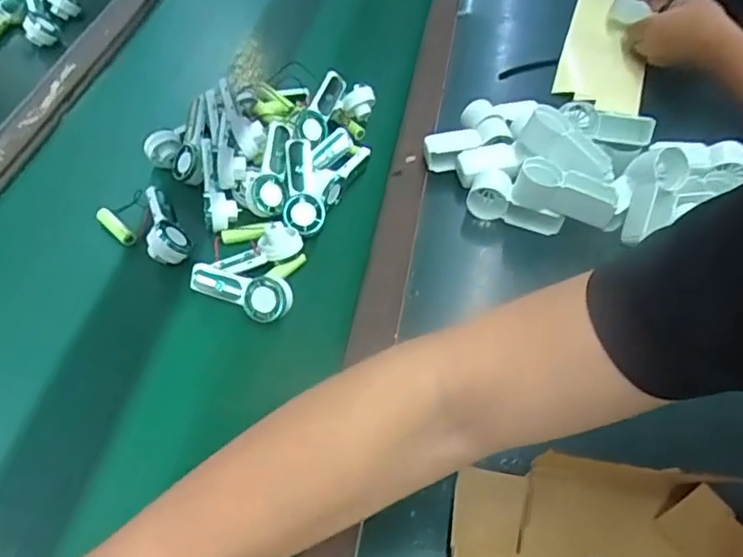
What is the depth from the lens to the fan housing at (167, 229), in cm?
57.7
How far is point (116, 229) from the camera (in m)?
0.586
